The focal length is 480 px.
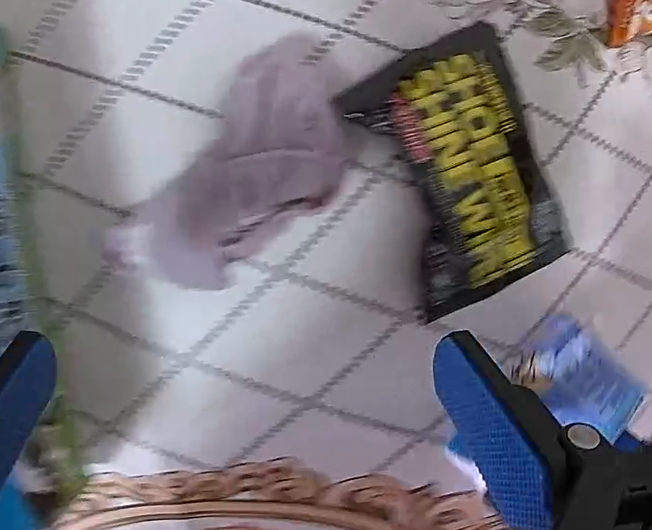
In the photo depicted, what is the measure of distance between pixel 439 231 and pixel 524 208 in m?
0.038

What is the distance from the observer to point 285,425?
0.715 ft

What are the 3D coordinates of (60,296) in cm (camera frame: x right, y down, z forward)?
(-12.3, 1.8, 20.0)

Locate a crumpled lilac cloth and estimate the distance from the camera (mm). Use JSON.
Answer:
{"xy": [255, 165], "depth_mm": 195}

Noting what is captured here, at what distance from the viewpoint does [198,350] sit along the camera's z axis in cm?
20.9

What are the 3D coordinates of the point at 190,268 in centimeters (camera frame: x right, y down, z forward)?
(-5.8, 0.2, 20.1)

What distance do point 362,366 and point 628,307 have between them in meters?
0.145

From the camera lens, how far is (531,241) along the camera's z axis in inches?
7.50

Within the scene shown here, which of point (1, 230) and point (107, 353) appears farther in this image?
point (107, 353)

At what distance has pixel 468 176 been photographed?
0.591 ft

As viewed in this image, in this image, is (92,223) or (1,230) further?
(92,223)

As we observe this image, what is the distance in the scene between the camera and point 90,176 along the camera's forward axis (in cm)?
19.1

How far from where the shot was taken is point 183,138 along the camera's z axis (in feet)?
0.626

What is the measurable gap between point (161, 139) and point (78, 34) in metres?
0.066

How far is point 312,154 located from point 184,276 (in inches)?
2.97

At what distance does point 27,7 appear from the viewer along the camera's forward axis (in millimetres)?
173

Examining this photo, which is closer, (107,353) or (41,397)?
(41,397)

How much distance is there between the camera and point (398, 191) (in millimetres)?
201
